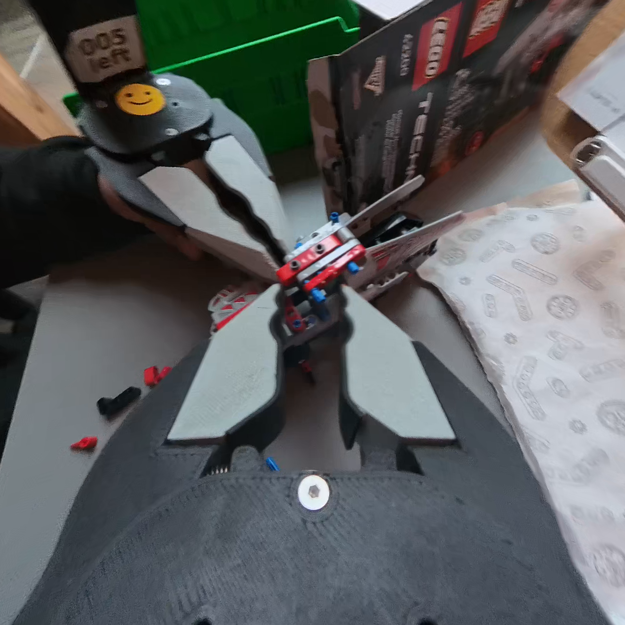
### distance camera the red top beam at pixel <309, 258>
14.2 cm

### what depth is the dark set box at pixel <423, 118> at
18.6 cm

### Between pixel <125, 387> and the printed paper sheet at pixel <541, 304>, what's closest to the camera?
The printed paper sheet at pixel <541, 304>

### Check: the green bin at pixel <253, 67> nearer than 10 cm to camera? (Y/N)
N

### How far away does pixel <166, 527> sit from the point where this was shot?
4.5 cm

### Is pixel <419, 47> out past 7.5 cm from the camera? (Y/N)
Y

